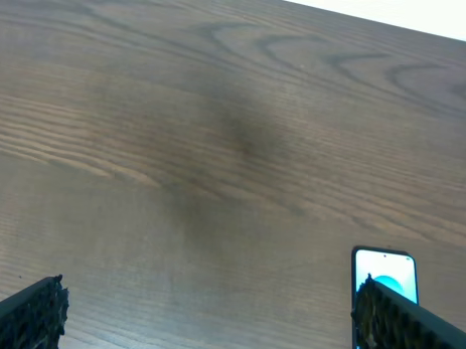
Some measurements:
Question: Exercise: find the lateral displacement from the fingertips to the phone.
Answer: For the phone: 0.207m to the right.

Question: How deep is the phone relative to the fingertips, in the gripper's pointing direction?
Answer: About 0.230m, forward only.

